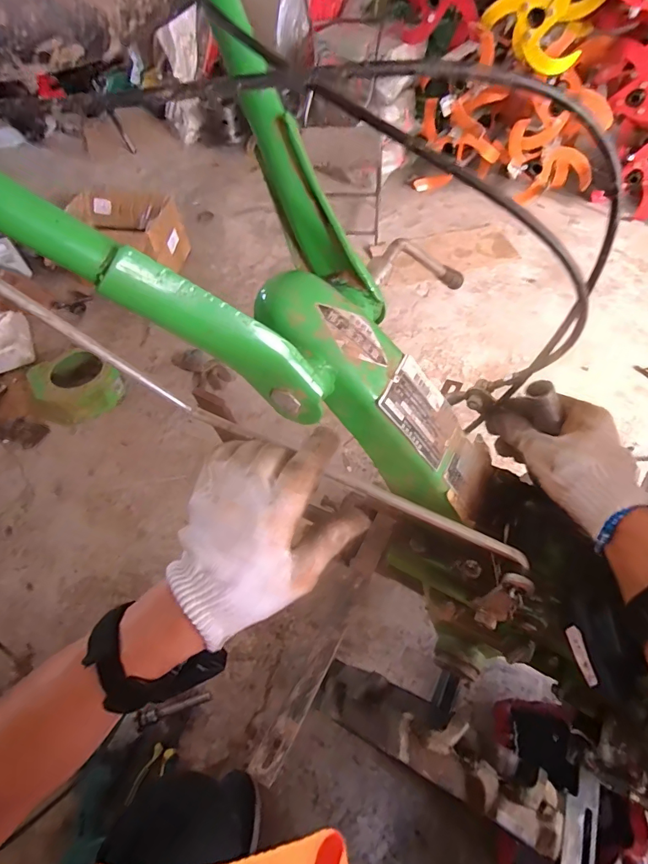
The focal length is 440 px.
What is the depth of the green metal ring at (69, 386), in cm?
110.8
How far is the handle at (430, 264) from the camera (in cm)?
43.7
